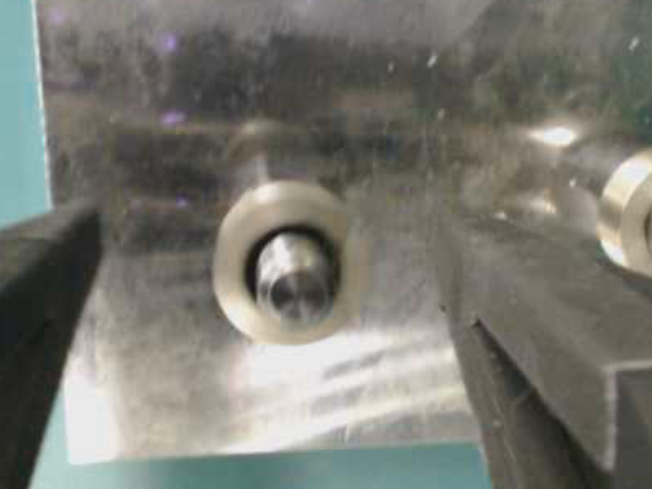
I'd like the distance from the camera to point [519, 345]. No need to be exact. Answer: about 11 cm
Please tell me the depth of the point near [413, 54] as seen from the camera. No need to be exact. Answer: about 20 cm
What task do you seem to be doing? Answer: Placing or removing a ring on a peg
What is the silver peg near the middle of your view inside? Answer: A brass-coloured ring
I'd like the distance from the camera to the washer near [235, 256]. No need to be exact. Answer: about 18 cm
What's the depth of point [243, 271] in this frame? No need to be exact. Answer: about 18 cm
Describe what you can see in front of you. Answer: A shiny, scuffed metal plate lies on a teal surface, with a brass-coloured ring around a silver metal peg near the middle. Part of another brass-coloured ring shows at the right edge. Two dark gripper fingers reach in from the left and right.
